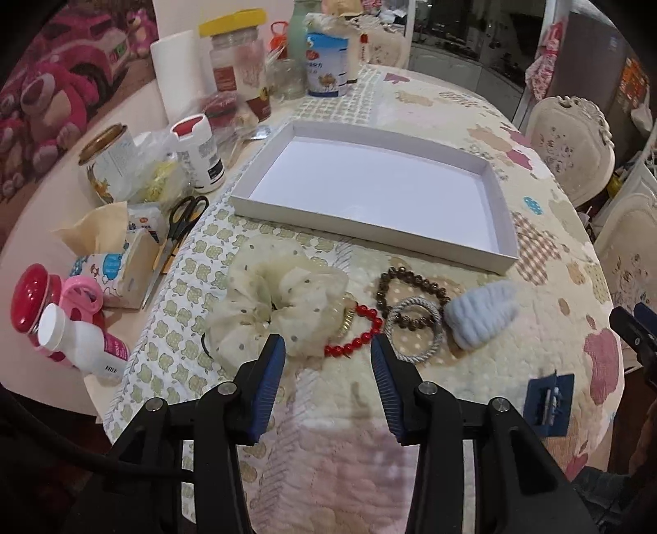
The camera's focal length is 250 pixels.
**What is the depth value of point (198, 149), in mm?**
260mm or so.

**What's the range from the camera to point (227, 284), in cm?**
20.2cm, roughly.

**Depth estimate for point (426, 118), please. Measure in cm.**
I'd estimate 45.3cm.

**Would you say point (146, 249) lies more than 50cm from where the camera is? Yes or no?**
no

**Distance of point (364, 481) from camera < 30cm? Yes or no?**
yes

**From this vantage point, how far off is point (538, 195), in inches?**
Looks like 13.3in.

